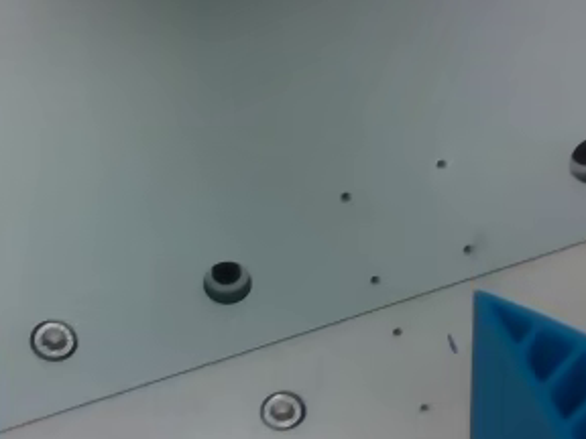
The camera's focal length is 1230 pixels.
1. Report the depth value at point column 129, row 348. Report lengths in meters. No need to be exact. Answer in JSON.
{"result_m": 0.47}
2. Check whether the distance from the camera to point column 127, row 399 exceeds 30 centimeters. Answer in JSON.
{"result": true}
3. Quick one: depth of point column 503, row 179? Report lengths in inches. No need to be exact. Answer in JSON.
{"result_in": 18}
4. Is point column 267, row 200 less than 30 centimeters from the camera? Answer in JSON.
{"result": false}
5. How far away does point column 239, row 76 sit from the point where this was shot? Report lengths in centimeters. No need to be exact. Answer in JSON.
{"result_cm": 43}
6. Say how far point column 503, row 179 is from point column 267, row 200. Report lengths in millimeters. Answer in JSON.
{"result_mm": 85}
